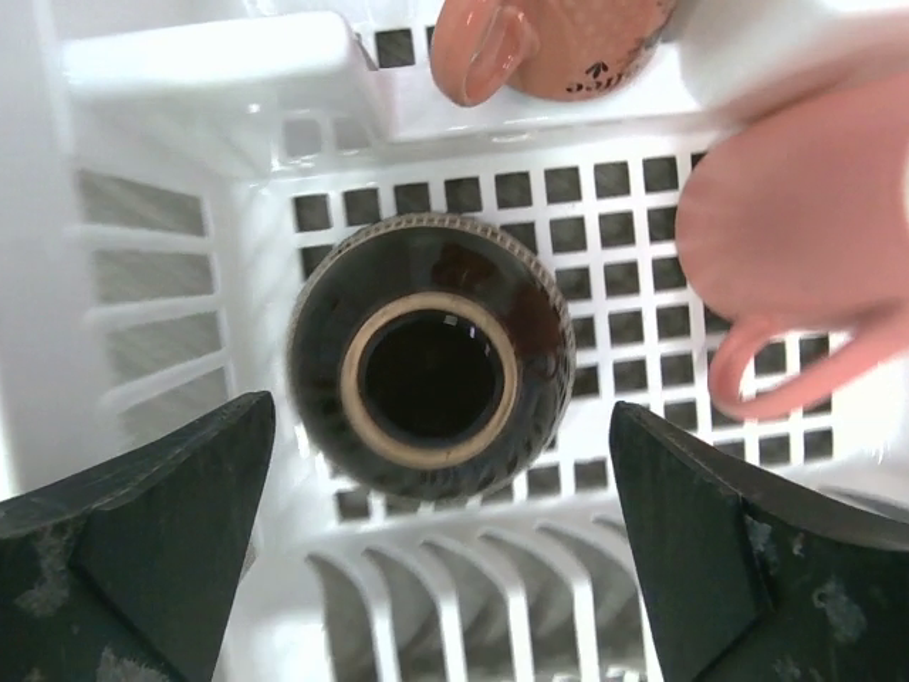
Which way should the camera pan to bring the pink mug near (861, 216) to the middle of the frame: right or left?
right
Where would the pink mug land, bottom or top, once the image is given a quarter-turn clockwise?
bottom
